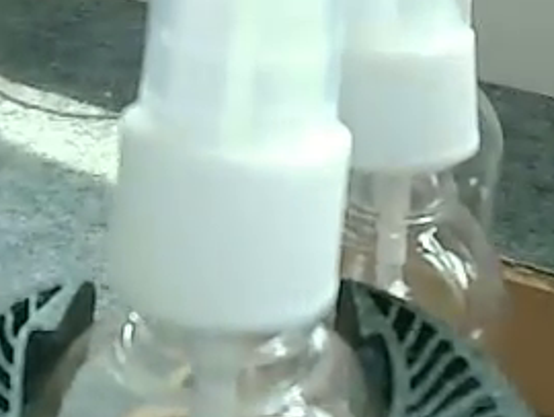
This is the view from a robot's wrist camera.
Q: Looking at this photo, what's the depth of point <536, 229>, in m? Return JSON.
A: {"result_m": 0.303}
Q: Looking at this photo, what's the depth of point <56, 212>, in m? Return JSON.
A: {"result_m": 0.295}
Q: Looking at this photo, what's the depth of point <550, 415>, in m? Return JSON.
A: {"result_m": 0.233}
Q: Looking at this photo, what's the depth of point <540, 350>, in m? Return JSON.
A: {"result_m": 0.226}
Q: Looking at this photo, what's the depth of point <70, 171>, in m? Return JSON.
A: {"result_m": 0.314}
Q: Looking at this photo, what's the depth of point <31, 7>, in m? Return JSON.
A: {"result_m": 0.426}
